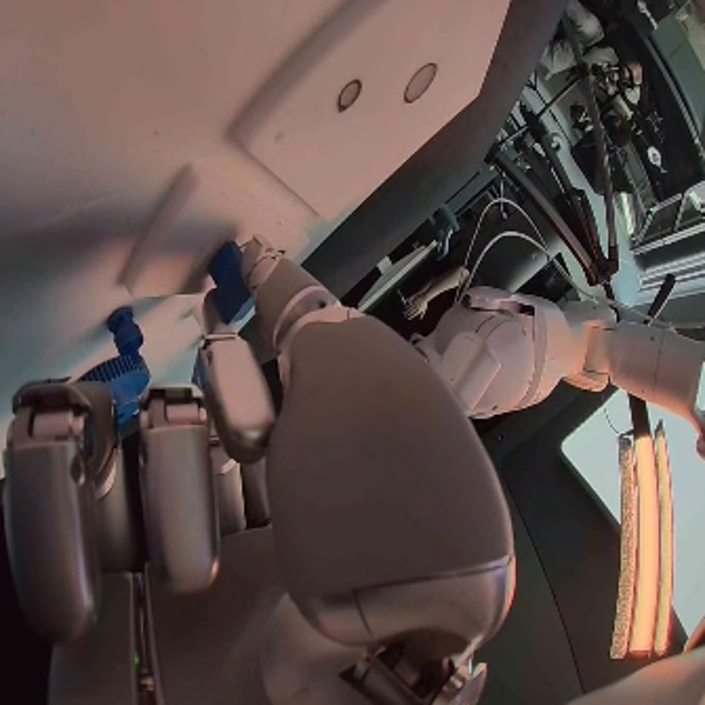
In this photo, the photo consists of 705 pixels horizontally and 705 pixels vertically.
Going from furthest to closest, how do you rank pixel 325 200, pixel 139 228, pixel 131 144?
pixel 325 200
pixel 139 228
pixel 131 144

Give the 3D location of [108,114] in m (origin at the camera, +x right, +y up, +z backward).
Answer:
(-0.055, 0.047, -0.041)

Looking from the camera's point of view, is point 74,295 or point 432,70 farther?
point 432,70

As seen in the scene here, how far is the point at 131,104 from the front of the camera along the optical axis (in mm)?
45

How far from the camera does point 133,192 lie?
65 millimetres

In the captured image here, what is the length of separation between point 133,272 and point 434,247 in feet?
5.317

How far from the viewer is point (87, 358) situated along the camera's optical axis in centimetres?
10.2

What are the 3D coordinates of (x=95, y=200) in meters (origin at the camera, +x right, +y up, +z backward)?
(-0.071, 0.037, -0.054)

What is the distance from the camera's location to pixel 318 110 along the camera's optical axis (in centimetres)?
9.1

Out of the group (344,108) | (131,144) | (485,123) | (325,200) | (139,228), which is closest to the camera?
(131,144)

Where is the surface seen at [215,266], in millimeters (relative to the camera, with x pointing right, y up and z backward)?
(-62, 33, -118)

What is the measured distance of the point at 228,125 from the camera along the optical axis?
0.076 m

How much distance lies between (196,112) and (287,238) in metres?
0.102

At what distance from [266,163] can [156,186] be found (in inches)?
1.60

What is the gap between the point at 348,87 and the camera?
0.090 metres

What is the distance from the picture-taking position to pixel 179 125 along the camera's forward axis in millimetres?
61

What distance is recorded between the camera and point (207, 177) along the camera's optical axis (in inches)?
3.24

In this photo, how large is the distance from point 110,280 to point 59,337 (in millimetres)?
32

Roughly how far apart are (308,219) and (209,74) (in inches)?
4.78

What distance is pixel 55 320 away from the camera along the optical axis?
0.068 metres

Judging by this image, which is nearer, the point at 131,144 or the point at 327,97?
the point at 131,144

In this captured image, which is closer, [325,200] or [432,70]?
[432,70]

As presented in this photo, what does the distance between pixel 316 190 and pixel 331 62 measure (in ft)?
0.222
